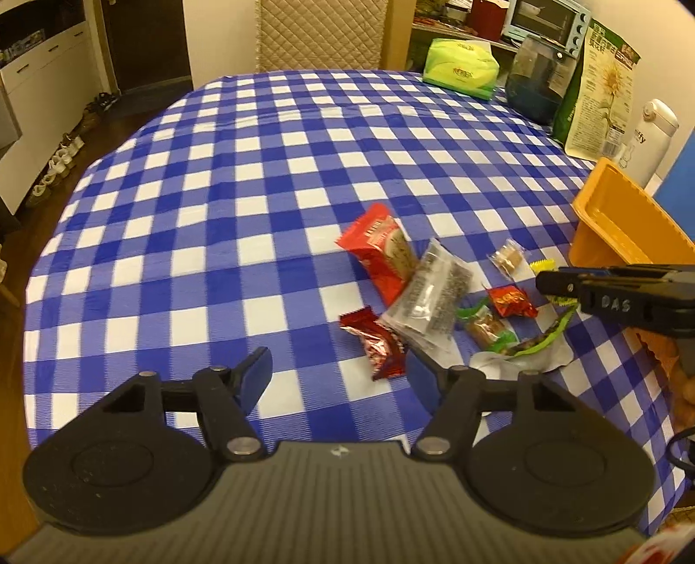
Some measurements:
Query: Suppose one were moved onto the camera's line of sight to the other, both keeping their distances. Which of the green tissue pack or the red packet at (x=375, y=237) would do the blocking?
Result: the red packet
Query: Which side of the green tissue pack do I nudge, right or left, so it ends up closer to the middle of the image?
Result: right
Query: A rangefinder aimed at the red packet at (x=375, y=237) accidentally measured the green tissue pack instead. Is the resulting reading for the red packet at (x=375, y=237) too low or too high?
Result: too high
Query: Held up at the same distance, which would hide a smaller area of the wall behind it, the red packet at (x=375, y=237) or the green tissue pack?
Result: the red packet
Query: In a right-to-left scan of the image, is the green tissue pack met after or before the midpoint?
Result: before
